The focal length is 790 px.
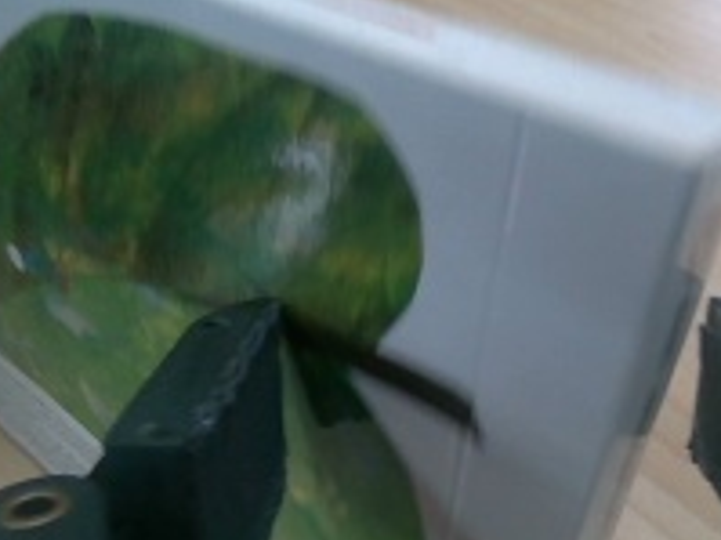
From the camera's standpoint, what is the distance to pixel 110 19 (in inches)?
3.98

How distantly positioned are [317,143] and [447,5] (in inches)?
12.03

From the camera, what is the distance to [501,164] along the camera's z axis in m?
0.083

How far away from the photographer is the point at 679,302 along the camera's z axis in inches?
3.07

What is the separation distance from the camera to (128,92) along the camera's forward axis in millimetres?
103

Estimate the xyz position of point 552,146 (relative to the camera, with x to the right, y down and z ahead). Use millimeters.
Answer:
(19, -12, 78)

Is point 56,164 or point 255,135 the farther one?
point 56,164

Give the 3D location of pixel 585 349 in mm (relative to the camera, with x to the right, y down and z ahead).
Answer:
(24, 9, 83)

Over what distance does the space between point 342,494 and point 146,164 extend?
0.053 meters

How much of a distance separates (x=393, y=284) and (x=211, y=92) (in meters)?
0.031

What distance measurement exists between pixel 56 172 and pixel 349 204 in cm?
6.0

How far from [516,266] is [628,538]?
110mm

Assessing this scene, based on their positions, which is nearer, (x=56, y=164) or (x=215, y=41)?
(x=215, y=41)

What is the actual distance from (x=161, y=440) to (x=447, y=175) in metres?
0.042

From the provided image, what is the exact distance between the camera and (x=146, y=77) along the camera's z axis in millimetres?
100

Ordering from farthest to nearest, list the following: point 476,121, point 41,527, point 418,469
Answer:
point 418,469 > point 476,121 > point 41,527

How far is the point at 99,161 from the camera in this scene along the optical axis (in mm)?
118

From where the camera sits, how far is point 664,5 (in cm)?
35.0

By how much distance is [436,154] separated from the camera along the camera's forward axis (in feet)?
0.289

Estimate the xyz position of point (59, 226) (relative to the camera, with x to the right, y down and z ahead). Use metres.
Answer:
(-0.052, -0.007, 0.143)

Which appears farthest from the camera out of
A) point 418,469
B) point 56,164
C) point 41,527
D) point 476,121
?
point 56,164

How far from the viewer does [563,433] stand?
0.289 ft

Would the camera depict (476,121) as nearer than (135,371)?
Yes
